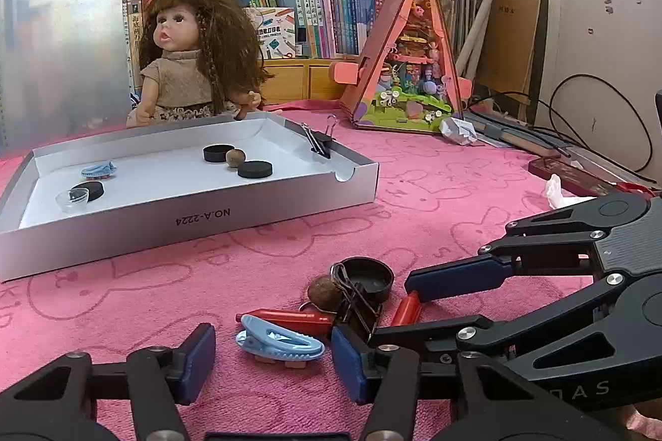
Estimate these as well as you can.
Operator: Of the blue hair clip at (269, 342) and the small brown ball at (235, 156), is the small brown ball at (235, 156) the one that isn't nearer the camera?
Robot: yes
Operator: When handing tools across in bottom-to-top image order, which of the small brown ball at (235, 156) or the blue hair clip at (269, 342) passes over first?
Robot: the blue hair clip
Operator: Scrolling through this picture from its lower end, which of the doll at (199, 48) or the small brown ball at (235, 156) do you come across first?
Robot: the small brown ball
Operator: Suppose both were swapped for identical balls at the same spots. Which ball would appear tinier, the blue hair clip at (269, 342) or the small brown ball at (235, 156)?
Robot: the small brown ball
